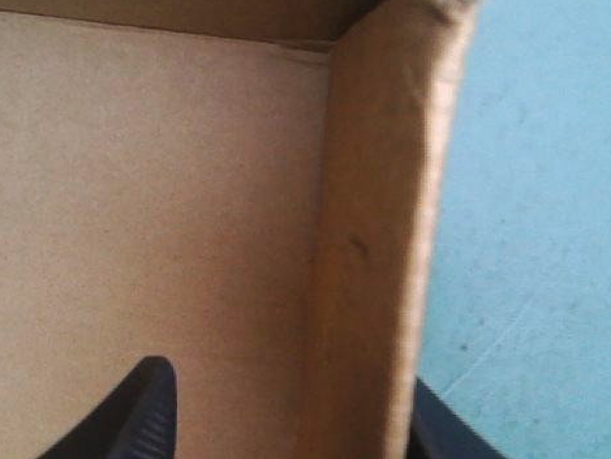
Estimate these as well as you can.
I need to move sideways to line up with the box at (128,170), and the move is 0.041 m to the left.
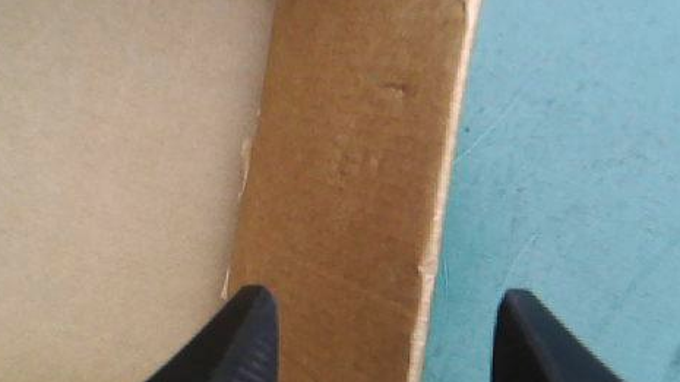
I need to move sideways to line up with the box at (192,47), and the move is 0.072 m to the left.
